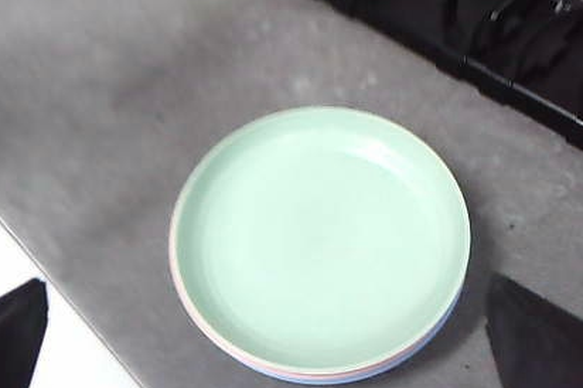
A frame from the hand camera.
[request] Looking at the image, how far left or right of the fingertips is the green plate at (319, 230)?
1: left by 3.8 centimetres 2: right by 3.8 centimetres
[reply] 2
[request] how much further forward from fingertips to the green plate at (319, 230)
1: 58.6 centimetres 2: 15.5 centimetres 3: 113.8 centimetres 4: 30.2 centimetres
[reply] 4
